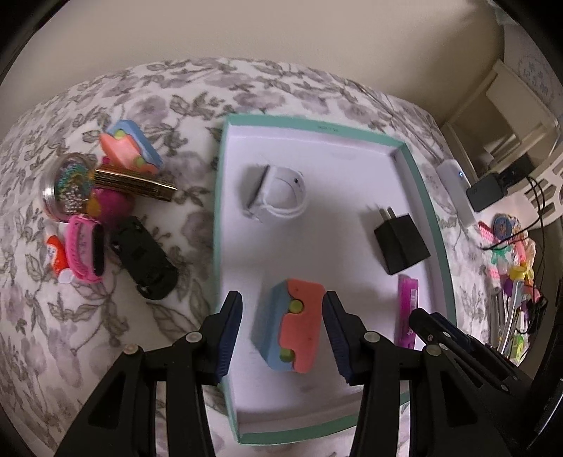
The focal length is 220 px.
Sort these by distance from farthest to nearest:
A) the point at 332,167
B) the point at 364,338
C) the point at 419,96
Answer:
the point at 419,96 > the point at 332,167 > the point at 364,338

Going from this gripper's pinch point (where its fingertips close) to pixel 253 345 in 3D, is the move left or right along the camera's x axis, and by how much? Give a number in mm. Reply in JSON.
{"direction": "left", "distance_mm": 21}

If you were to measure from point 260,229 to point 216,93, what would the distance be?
22.0 centimetres

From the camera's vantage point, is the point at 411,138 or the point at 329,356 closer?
the point at 329,356

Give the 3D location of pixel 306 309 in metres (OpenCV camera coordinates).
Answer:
(0.019, 0.050, 0.153)

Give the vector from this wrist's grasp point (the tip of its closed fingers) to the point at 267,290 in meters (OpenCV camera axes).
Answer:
(-0.010, 0.004, 0.042)

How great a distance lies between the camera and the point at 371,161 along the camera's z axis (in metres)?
0.25

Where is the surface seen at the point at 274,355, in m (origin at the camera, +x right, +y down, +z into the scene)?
(-0.004, 0.081, 0.139)

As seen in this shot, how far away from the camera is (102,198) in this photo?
137mm

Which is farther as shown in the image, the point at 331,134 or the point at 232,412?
the point at 331,134

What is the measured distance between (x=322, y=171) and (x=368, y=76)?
0.33 m

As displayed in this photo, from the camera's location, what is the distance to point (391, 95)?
0.35 m

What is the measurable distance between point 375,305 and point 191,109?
12.38 inches

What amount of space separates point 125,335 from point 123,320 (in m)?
0.01

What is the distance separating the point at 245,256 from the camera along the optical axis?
0.18 m

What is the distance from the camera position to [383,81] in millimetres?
338

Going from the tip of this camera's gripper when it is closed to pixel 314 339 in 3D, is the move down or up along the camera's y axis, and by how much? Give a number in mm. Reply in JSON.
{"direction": "down", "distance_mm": 37}

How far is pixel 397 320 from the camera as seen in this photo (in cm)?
18.3

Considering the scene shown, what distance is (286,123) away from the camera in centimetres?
21.4

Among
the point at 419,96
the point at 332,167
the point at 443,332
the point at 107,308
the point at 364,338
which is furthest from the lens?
the point at 419,96

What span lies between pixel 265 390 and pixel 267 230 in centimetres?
13.7

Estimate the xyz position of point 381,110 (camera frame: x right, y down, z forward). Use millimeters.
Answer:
(185, -241, 311)

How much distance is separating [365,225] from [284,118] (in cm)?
14.3

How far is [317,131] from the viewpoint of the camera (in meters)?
0.23

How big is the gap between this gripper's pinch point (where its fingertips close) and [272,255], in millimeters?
58

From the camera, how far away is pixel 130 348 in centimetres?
6.2
